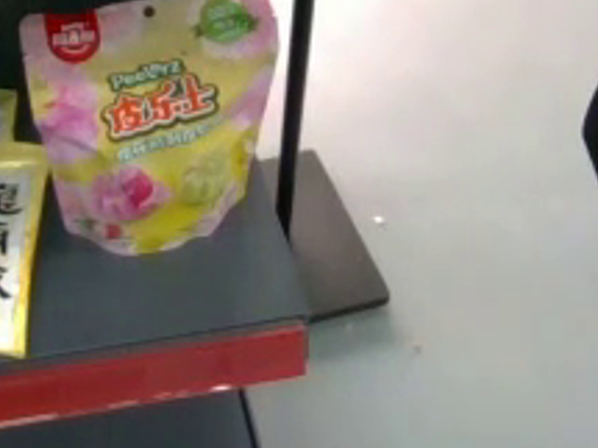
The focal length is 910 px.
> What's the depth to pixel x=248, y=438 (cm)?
106.9
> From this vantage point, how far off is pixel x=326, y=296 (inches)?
52.8
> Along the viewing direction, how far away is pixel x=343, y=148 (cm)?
156.4
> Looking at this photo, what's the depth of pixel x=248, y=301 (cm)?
70.8
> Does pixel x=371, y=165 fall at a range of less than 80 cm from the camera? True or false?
False.
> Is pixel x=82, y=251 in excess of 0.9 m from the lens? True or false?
False.
